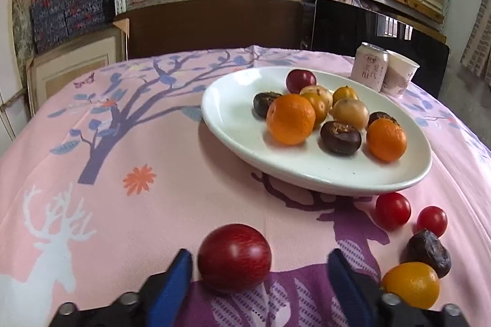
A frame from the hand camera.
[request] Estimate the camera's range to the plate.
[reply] Somewhere near 25.7 centimetres.
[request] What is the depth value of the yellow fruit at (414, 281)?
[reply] About 10.7 centimetres.
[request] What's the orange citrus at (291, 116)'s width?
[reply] Somewhere near 4.2 centimetres.
